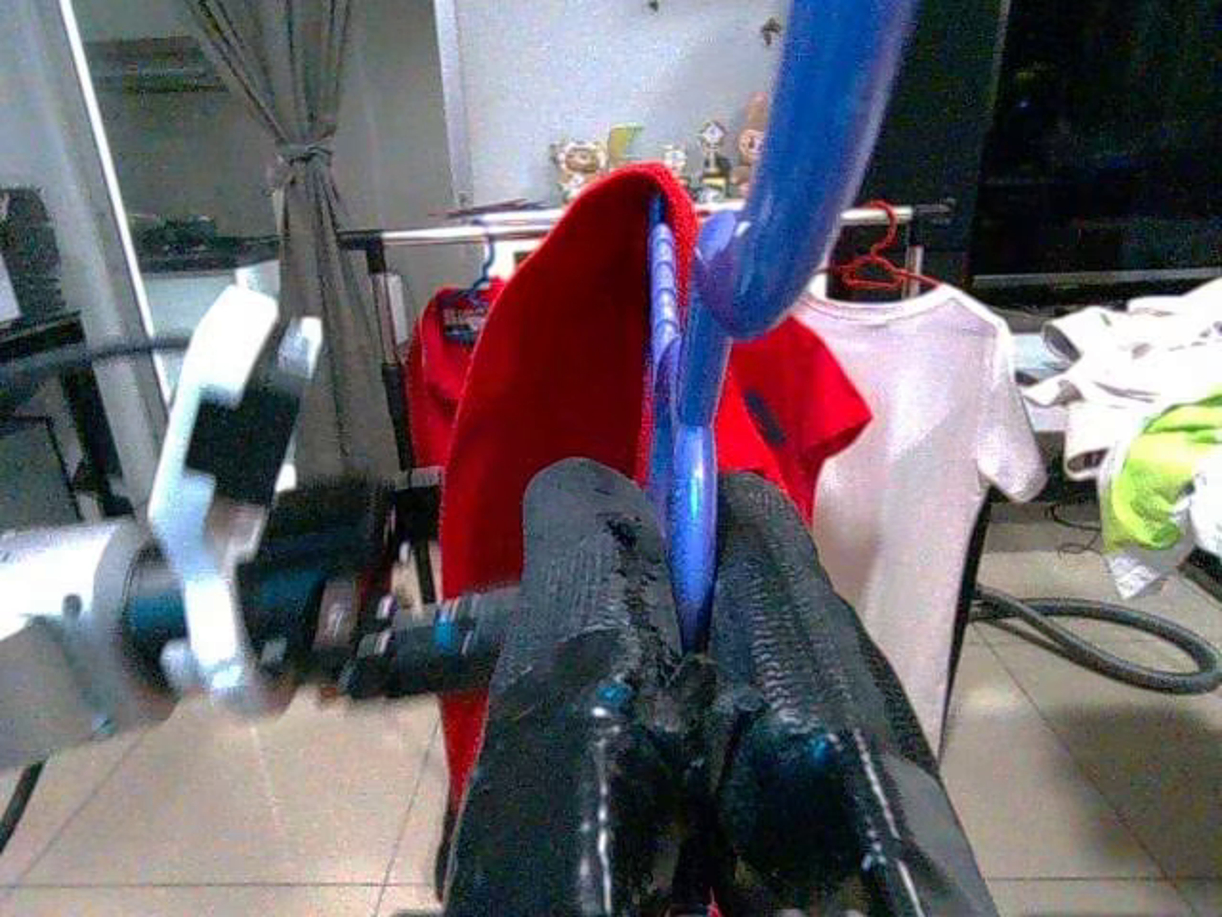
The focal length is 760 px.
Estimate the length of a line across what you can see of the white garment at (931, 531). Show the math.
Real span: about 56.1 cm
Endpoints: (911, 299), (945, 691)
Span in pixels = sqrt((945 - 911)^2 + (691 - 299)^2) = 393 px
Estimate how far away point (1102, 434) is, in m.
0.75
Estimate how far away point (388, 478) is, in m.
0.24
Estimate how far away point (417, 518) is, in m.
0.25
